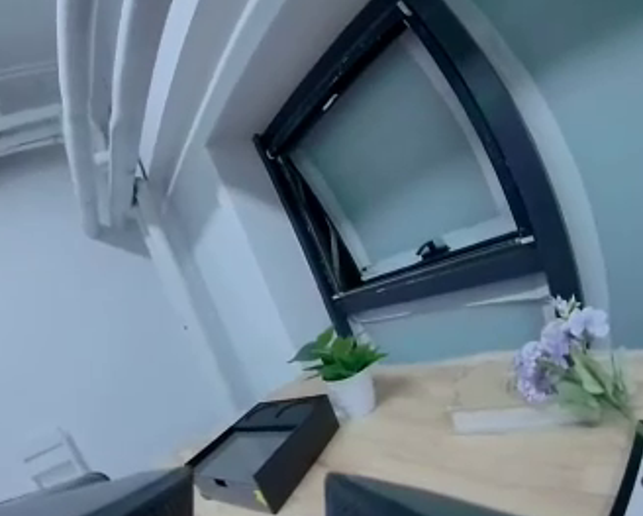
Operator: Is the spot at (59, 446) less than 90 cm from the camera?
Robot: No
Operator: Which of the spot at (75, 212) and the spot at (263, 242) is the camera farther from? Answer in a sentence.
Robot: In terms of distance to the camera, between the spot at (75, 212) and the spot at (263, 242) the larger belongs to the spot at (75, 212).
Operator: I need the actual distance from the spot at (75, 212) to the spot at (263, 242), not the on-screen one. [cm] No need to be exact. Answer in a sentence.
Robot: The distance separating the spot at (75, 212) and the spot at (263, 242) is roughly 157 cm.
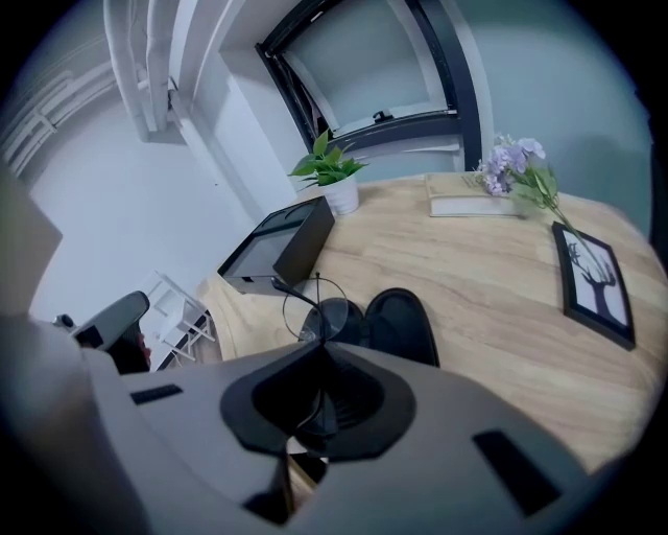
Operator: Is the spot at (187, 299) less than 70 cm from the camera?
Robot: No
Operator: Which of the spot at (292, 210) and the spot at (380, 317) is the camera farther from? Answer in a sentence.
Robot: In terms of distance to the camera, between the spot at (292, 210) and the spot at (380, 317) the larger belongs to the spot at (292, 210).
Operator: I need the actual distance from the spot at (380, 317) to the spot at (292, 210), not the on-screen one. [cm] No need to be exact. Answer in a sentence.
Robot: The distance separating the spot at (380, 317) and the spot at (292, 210) is roughly 35 cm.
